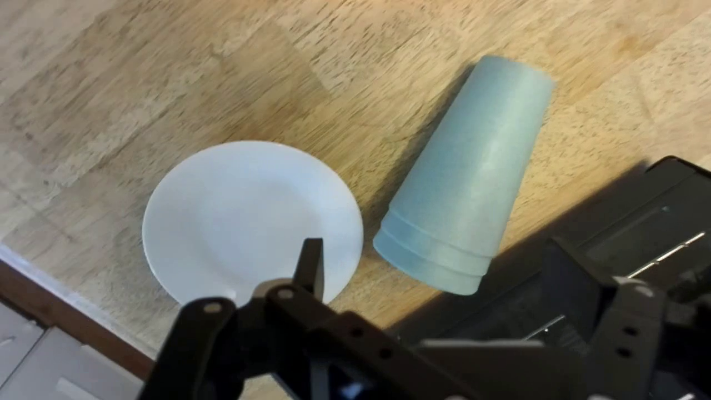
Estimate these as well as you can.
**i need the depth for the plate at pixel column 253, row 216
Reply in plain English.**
From the lens, the plate at pixel column 253, row 216 is about 32.9 cm away.

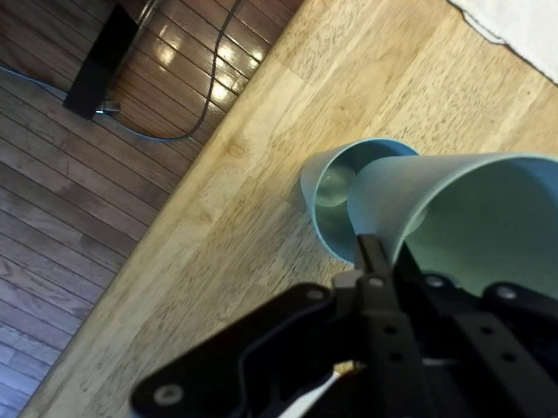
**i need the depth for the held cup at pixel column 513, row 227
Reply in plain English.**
From the lens, the held cup at pixel column 513, row 227 is about 19.5 cm away.

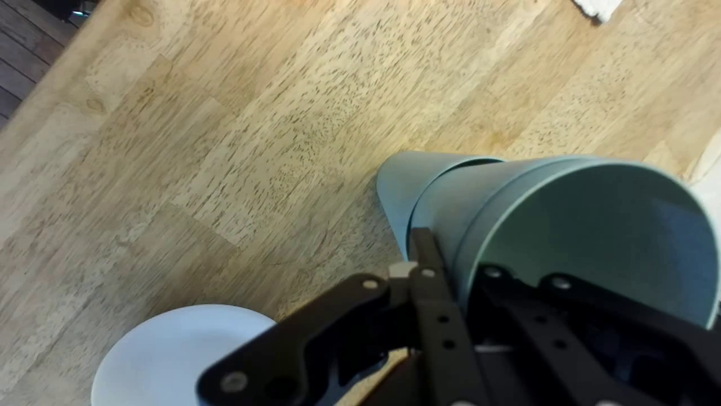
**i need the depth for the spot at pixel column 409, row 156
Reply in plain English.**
From the lens, the spot at pixel column 409, row 156 is about 29.8 cm away.

